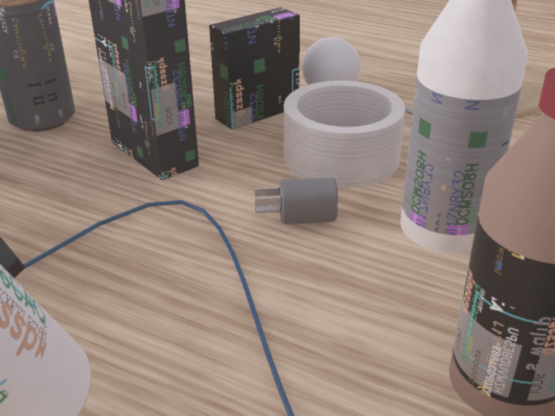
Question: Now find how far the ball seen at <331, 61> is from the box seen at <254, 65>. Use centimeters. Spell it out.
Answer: eight centimetres

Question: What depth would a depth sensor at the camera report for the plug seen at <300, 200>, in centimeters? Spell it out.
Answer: forty-seven centimetres

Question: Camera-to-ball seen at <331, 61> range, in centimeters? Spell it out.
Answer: sixty-three centimetres

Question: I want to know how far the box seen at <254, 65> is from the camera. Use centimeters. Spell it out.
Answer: sixty centimetres

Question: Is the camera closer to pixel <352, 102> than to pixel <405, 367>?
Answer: no

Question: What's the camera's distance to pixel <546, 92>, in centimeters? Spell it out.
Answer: twenty-seven centimetres

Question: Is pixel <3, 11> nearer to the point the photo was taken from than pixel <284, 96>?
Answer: yes

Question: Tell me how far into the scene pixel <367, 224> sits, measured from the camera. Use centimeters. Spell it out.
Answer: forty-nine centimetres

